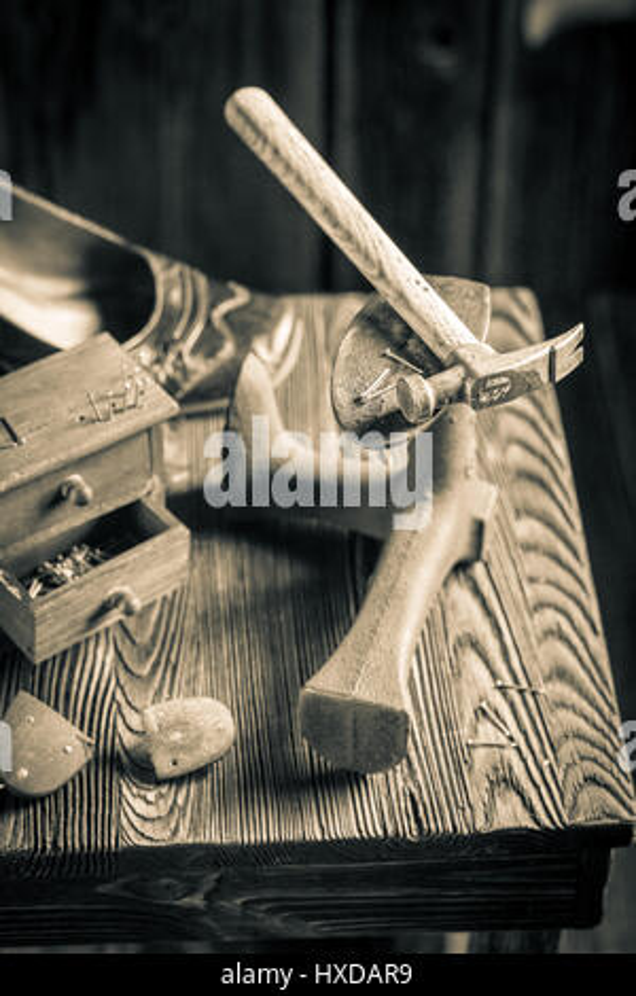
Whats the length of the hammer metal head at pixel (490, 376)
[cm] No need to be exact. Digits only.

10

From where this photo was taken, how far away is the hammer metal head at pixel (490, 376) (cm)? No need to be exact. Digits only.

112

